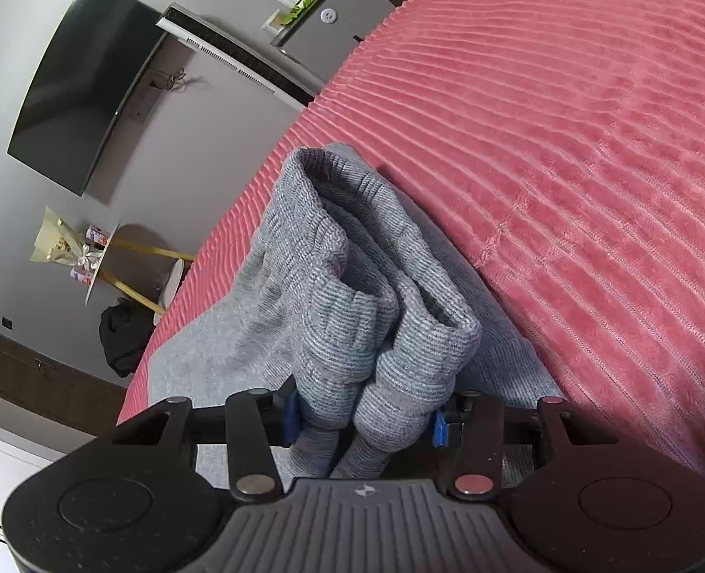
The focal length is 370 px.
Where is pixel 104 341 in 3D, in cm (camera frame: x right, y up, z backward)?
(-144.3, -30.9, -178.3)

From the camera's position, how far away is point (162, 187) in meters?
1.799

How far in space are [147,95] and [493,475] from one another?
203.3 cm

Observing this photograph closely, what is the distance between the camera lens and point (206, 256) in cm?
58.0

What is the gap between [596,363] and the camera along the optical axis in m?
0.115

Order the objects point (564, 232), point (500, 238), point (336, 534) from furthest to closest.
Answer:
point (500, 238), point (564, 232), point (336, 534)

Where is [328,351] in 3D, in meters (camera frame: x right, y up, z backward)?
(-0.007, -0.018, -0.102)

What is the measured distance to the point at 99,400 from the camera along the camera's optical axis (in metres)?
2.363

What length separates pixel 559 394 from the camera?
11.8 cm

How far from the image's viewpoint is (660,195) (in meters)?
0.112

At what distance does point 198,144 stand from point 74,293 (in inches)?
49.63

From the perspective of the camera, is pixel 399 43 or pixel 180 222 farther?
pixel 180 222

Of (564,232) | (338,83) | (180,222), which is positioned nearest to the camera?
(564,232)

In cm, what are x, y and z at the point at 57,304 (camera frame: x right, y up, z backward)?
(-196.6, -10.6, -189.2)

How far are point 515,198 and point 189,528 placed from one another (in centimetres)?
18.7

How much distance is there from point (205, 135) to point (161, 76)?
1.373 ft

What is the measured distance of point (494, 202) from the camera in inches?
7.19

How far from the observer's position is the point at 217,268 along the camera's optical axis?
498 mm

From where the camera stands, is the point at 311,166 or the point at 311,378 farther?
the point at 311,166

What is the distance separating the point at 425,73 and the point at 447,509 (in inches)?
13.81

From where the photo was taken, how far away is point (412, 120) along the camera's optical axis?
284 millimetres

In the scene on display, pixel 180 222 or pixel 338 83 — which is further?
pixel 180 222

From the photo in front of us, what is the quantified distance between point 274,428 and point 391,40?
1.592 feet
